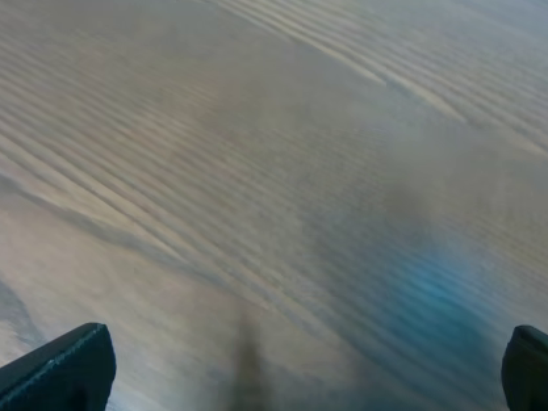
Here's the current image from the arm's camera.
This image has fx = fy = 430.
Q: Looking at this photo, is the point at (x=210, y=385) farther from the camera than the point at (x=313, y=280)? True or false?
A: False.
Q: Tell me the distance from the camera to the point at (x=408, y=54). No need to be exact.
A: 0.31 metres.
Q: Guess how far the point at (x=128, y=353) is from the lens. No need to be exact.
A: 0.19 metres.
Q: how far away is the point at (x=297, y=242) from the camera in this shot
No need to be exact.
A: 0.22 metres.
